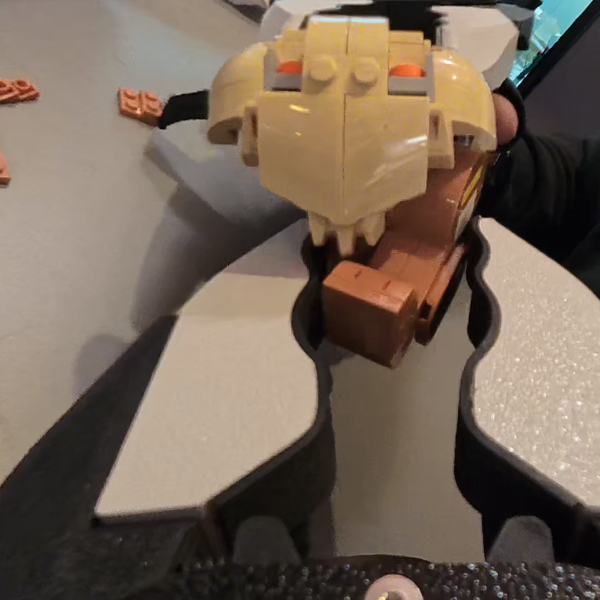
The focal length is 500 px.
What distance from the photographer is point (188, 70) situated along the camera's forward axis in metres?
0.299

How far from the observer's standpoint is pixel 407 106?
0.304 ft

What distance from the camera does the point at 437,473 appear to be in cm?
21.5

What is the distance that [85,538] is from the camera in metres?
0.067

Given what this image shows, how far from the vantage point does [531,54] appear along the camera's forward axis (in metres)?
3.741

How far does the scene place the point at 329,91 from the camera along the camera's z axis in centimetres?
9.5

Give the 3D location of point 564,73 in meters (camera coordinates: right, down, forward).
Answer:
(0.457, -0.392, 0.762)

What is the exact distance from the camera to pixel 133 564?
63 millimetres

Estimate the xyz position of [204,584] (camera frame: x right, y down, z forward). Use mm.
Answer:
(-8, 28, 56)

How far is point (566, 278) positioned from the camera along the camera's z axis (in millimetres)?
94

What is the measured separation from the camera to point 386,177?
9.5 cm
